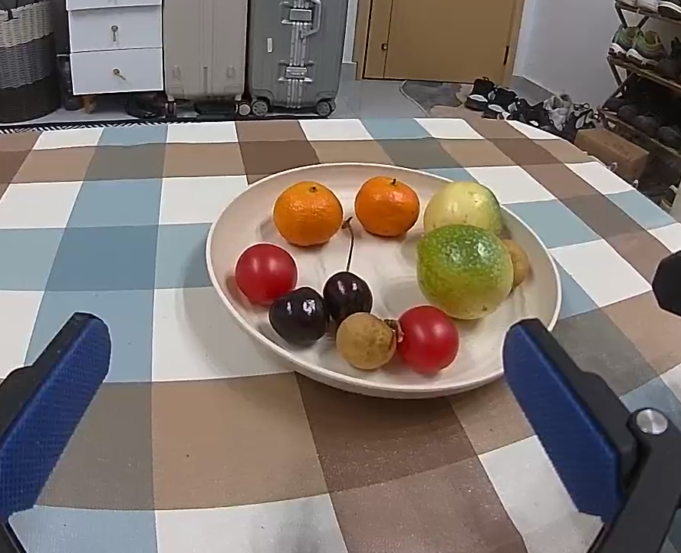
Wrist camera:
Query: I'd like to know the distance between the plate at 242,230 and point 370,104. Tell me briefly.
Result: distance from the plate at 242,230 to point 370,104 is roughly 6.1 ft
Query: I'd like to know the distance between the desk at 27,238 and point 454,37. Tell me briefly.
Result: distance from the desk at 27,238 to point 454,37 is roughly 8.4 ft
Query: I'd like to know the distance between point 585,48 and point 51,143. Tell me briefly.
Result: distance from point 585,48 to point 51,143 is roughly 8.1 ft
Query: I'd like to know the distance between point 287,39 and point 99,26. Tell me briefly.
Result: distance from point 287,39 to point 99,26 is roughly 2.4 ft
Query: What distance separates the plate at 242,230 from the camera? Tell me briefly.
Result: In camera coordinates, the plate at 242,230 has a depth of 1.0 ft.
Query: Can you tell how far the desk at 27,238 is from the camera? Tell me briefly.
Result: The distance between the lens and the desk at 27,238 is 0.9 ft.
